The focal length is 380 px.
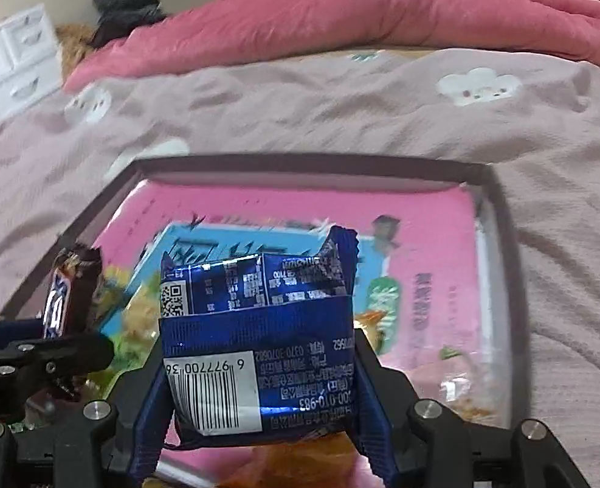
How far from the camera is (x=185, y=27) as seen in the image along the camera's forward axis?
0.69 metres

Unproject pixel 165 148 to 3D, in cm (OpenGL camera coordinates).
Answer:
(-14.2, 10.2, -37.0)

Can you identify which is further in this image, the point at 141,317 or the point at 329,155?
the point at 329,155

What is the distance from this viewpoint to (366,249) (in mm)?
232

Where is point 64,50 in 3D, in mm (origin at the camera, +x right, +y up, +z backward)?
(-1035, 874, -1262)

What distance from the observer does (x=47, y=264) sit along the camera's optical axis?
0.23 m

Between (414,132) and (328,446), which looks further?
(414,132)

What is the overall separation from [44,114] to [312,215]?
0.51 meters

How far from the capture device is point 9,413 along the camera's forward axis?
8.5 cm

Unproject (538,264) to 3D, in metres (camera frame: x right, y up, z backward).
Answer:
(0.147, -0.013, -0.195)

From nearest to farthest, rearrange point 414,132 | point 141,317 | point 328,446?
1. point 328,446
2. point 141,317
3. point 414,132

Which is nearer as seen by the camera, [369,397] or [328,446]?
[369,397]

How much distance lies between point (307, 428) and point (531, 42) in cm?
68.5

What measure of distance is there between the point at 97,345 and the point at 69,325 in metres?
0.02

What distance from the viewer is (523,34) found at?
48.1 cm

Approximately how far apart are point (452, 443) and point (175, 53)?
70.3 cm

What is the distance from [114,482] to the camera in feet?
0.19

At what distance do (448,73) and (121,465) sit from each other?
1.460 feet

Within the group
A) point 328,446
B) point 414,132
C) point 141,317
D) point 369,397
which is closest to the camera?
point 369,397

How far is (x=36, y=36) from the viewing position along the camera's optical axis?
109.9 centimetres

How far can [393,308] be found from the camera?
197 millimetres

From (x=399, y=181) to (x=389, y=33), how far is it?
1.520 feet

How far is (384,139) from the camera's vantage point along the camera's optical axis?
304 millimetres
